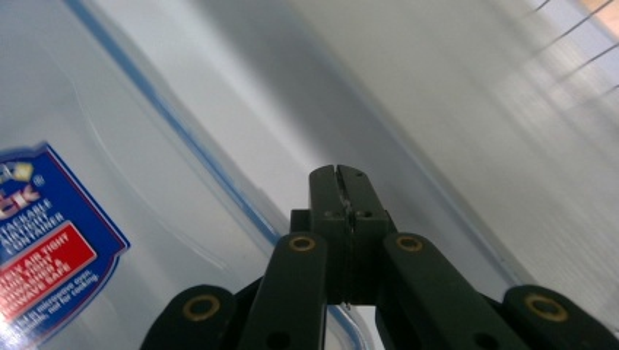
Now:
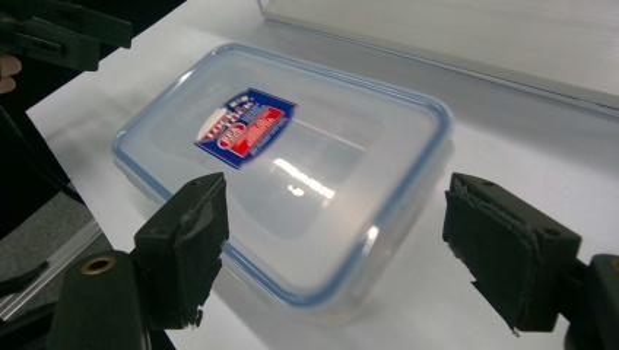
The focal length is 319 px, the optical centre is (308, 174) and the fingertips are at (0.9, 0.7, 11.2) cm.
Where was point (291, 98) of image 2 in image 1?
[119, 220]
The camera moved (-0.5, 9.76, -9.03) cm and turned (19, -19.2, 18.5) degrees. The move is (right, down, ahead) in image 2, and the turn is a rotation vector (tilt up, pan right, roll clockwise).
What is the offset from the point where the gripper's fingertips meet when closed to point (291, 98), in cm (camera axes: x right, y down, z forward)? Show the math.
Same point in image 1: (119, 220)
Lens distortion: small
Corrected for the turn = (119, 220) rotated by (-19, 19.2, -18.5) degrees = (268, 367)
Shift in y = 367 - 98 = 269 px
Pixels from centre = 367 - 174 = 193 px
Depth = (focal length · move down - pixels from centre · move ahead) / shift = (319 · 9.76 - 193 · (-9.03)) / 269 = (3113.44 - (-1742.79)) / 269 = 4856.23 / 269 = 18.1 cm
Right of the camera = (x - centre x) · depth / focal length = (291 - 308) · 18.1 / 319 = -1.0 cm
Down from the camera = (y - centre y) · depth / focal length = (98 - 174) · 18.1 / 319 = -4.3 cm
From the fingertips = (right, down, depth) - fingertips = (-1.0, -4.3, 18.1) - (0.9, 0.7, 11.2) = (-1.9, -5.0, 6.9) cm
Between the fingers? no
